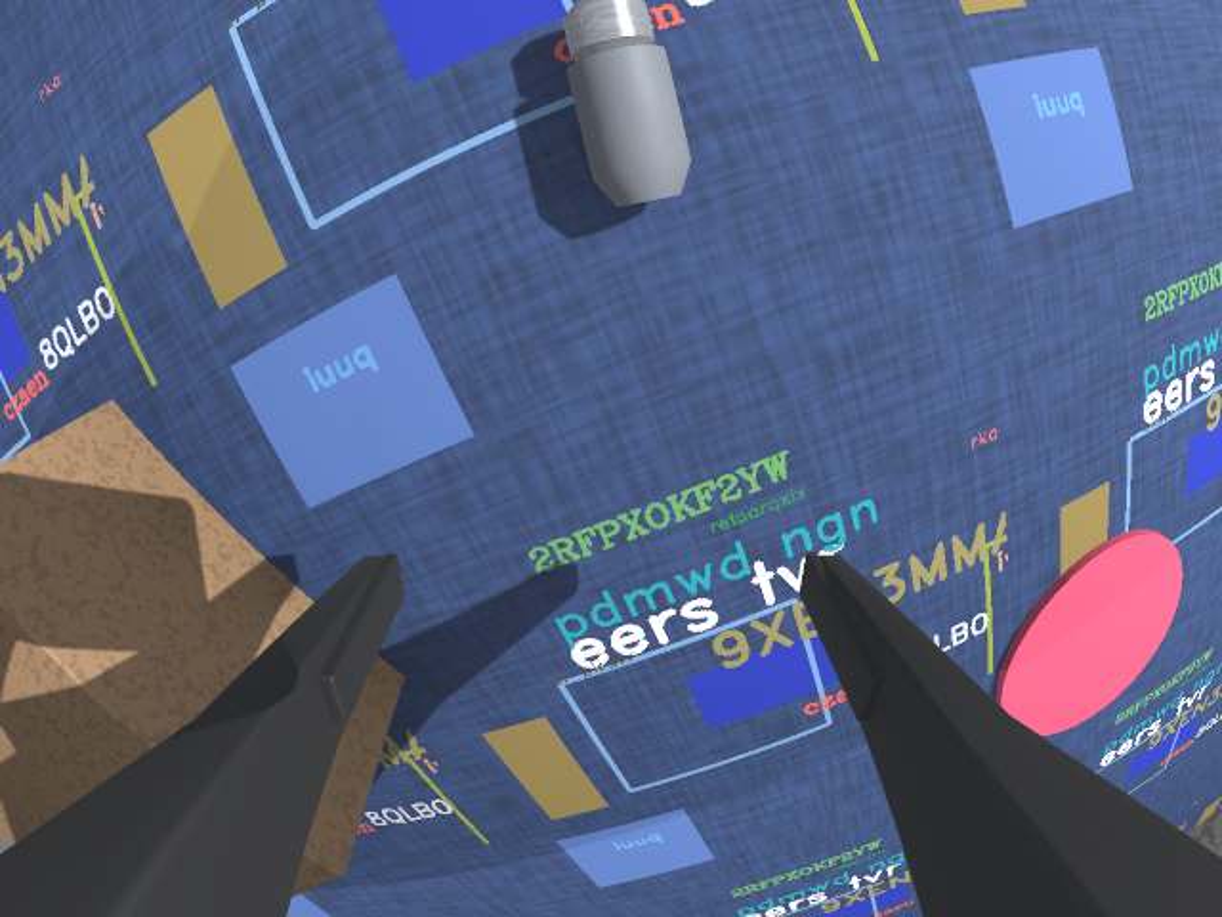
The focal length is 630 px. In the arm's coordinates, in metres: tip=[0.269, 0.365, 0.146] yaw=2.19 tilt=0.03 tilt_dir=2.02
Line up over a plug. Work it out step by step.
Plug: pixel (625, 102)
Spot straight below the gripper: (595, 459)
Gap right in the picture ≈ 0.005 m
Gap up in the picture ≈ 0.083 m
Picture right, in the arm's axes = (cos(yaw), sin(yaw)) = (cos(2.19), sin(2.19)) = (-0.580, 0.814)
Picture up, in the arm's axes = (-sin(yaw), cos(yaw)) = (-0.814, -0.580)
Move = gap right × picture right + gap up × picture up = 0.005 × (-0.580, 0.814) + 0.083 × (-0.814, -0.580) = (-0.070, -0.044) m
New position = tip + move = (0.269, 0.365) + (-0.070, -0.044) = (0.199, 0.321) m
Length of the move = √((-0.070)² + (-0.044)²) = 0.083 m
Lined up to begin with (within 0.02 m)? 0.083 ≥ 0.02, so no
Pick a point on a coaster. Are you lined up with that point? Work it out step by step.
Coaster: pixel (1091, 633)
Spot straight below the gripper: (595, 459)
Gap right in the picture ≈ 0.193 m
Gap up in the picture ≈ -0.076 m
Picture right, in the arm's axes = (cos(yaw), sin(yaw)) = (cos(2.19), sin(2.19)) = (-0.580, 0.814)
Picture up, in the arm's axes = (-sin(yaw), cos(yaw)) = (-0.814, -0.580)
Move = gap right × picture right + gap up × picture up = 0.193 × (-0.580, 0.814) + (-0.076) × (-0.814, -0.580) = (-0.050, 0.201) m
New position = tip + move = (0.269, 0.365) + (-0.050, 0.201) = (0.219, 0.566) m
Length of the move = √((-0.050)² + 0.201²) = 0.207 m
Lined up (within 0.02 m)? 0.207 ≥ 0.02, so no
